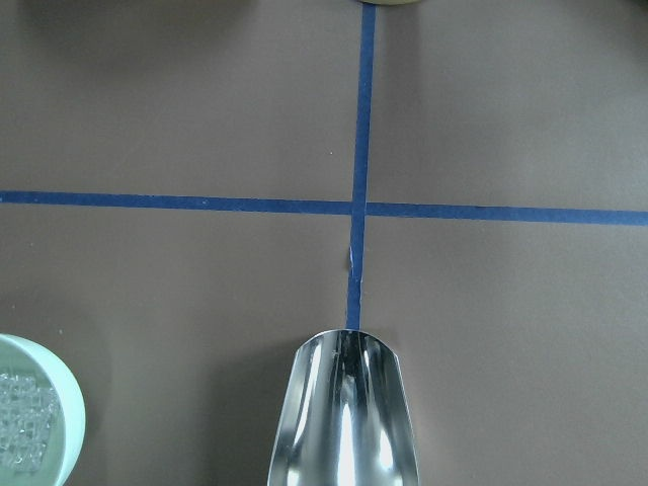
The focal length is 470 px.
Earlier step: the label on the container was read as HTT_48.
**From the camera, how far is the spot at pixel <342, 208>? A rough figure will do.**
Roughly 350 mm from the viewpoint.

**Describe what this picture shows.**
A shiny metal scoop reaches over a grey surface marked with crossing blue lines, with part of a pale green container of small clear pieces at the lower left.

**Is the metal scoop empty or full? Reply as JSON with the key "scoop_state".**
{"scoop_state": "empty"}

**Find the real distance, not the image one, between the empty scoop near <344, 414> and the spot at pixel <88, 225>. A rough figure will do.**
It comes to 243 mm.

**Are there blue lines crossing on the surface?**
Yes, there are.

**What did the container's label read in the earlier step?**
HTT_48

